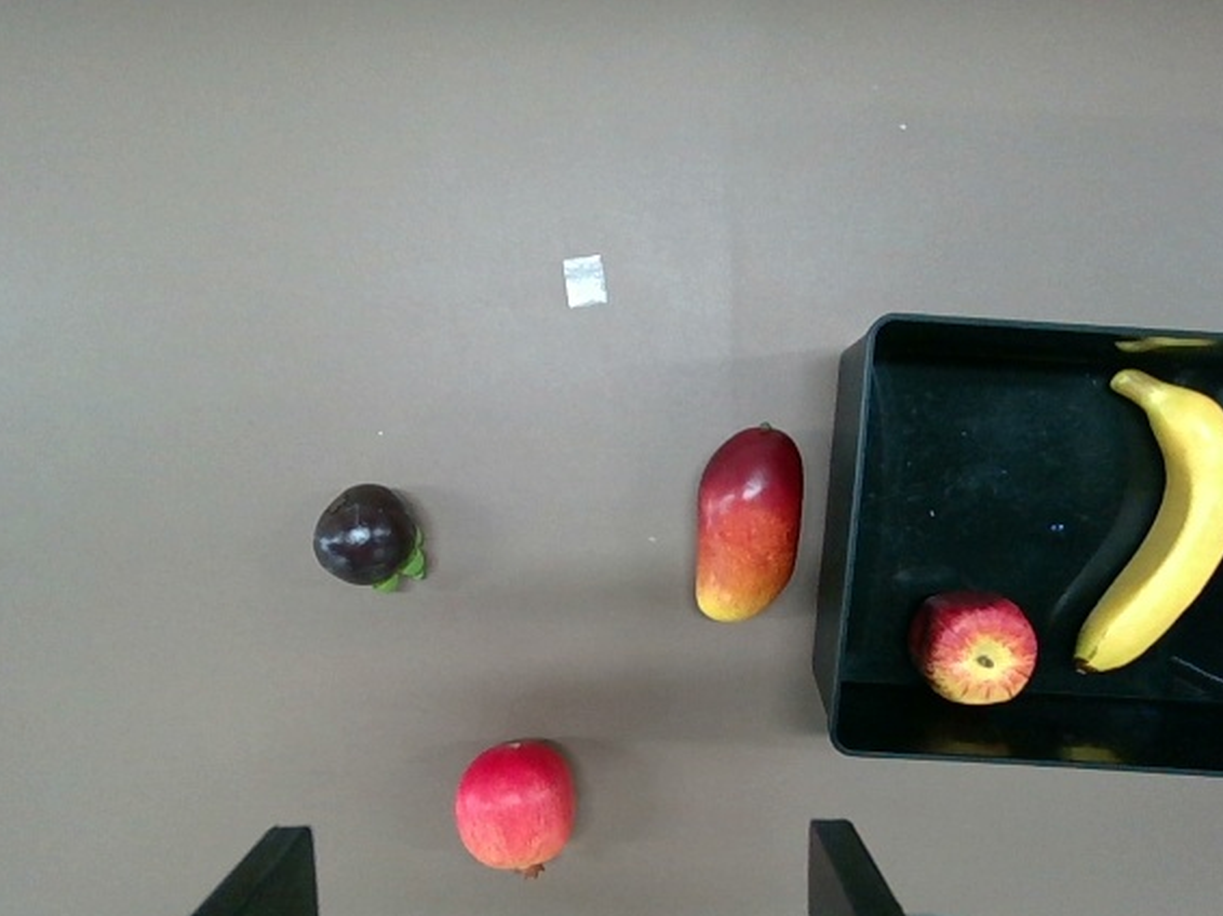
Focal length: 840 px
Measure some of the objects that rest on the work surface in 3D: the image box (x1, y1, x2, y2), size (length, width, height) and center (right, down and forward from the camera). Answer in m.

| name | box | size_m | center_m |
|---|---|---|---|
| red pomegranate | [454, 739, 575, 879] | [0.074, 0.070, 0.069] | [-0.059, 0.214, 0.527] |

